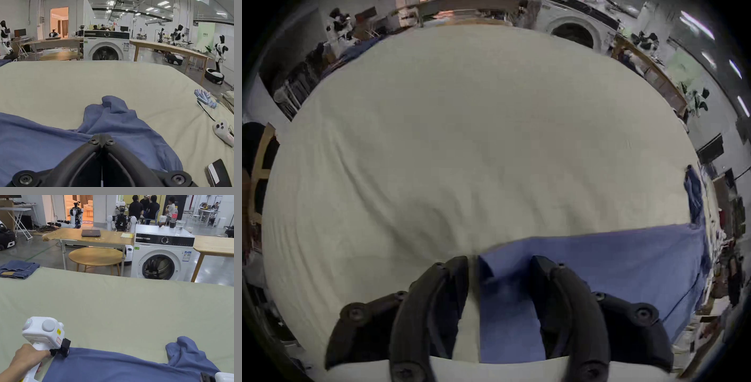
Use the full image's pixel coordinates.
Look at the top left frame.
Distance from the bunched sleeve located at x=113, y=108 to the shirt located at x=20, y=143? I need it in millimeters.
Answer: Approx. 281 mm
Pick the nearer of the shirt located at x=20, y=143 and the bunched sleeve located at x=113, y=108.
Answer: The shirt
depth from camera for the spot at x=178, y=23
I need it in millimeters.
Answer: Approx. 4776 mm
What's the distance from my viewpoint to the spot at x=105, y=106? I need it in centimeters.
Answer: Approx. 35.0 cm
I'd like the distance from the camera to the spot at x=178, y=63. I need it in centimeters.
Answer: Approx. 373.3 cm
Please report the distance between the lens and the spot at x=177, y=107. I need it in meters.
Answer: Approx. 0.408 m
